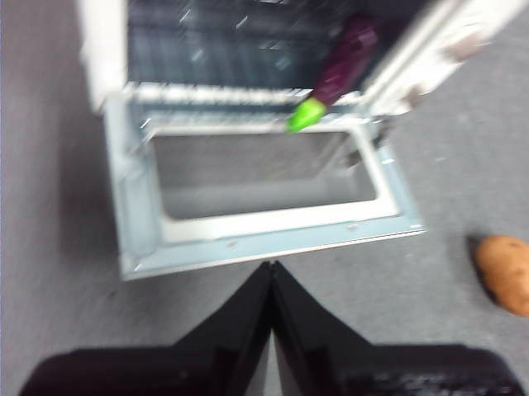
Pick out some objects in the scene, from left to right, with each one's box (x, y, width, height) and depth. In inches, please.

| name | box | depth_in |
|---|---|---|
| white toaster oven | [78, 0, 448, 279] | 14.2 |
| purple toy eggplant | [288, 14, 91, 119] | 13.7 |
| brown toy potato | [475, 235, 54, 82] | 16.4 |

